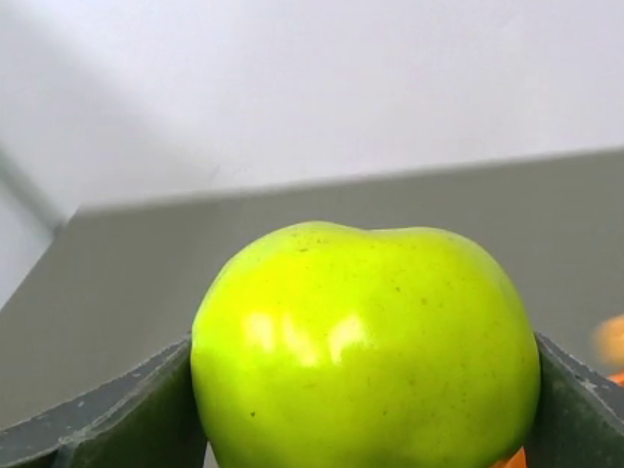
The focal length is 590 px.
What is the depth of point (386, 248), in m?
0.114
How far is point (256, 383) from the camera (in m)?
0.102
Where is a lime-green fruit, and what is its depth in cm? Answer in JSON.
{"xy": [361, 398], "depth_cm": 9.9}
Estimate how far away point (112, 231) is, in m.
0.888
